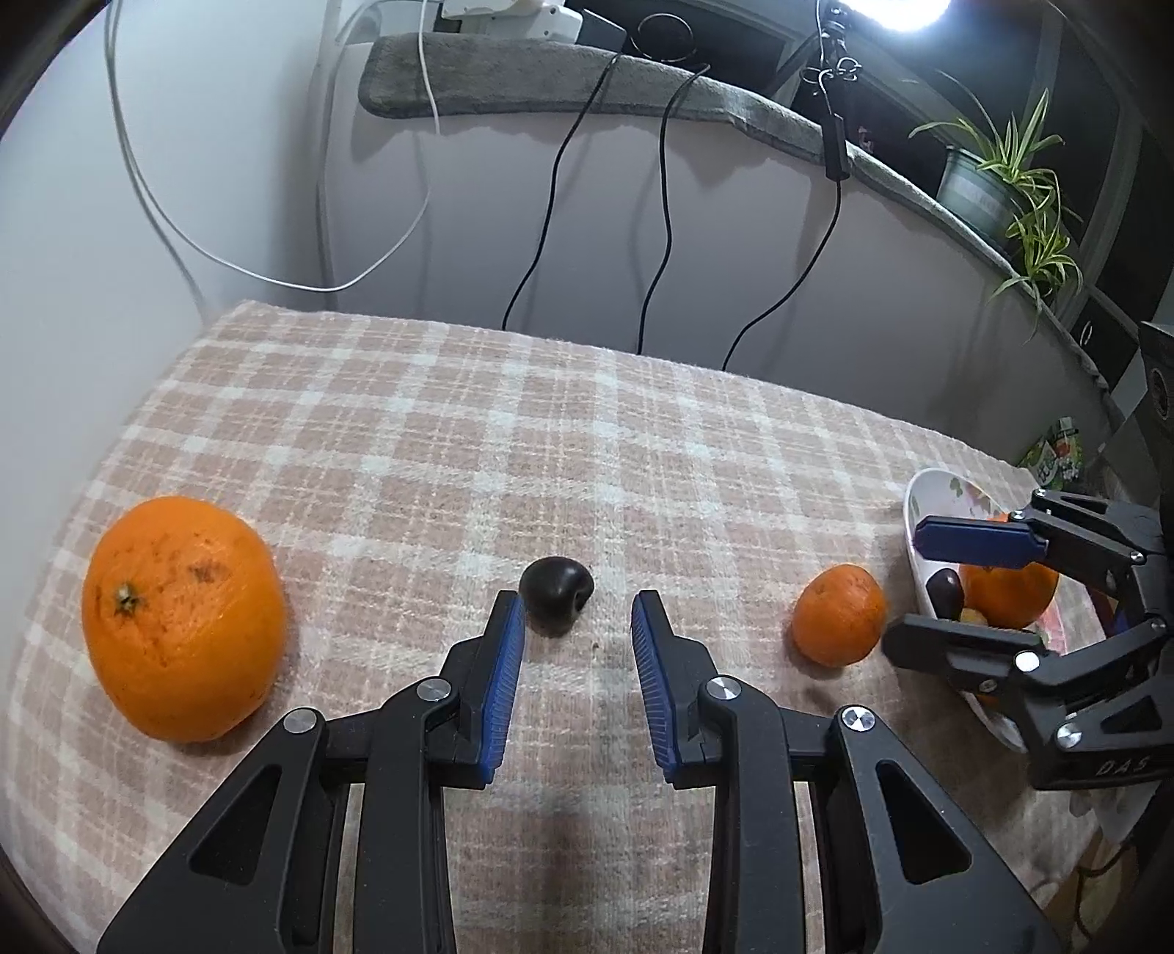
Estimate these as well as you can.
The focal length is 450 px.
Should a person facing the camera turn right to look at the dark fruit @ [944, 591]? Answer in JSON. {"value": "no"}
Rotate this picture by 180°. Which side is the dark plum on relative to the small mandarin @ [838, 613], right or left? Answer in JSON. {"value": "right"}
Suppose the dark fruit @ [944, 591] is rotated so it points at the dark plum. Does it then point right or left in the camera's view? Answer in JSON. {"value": "left"}
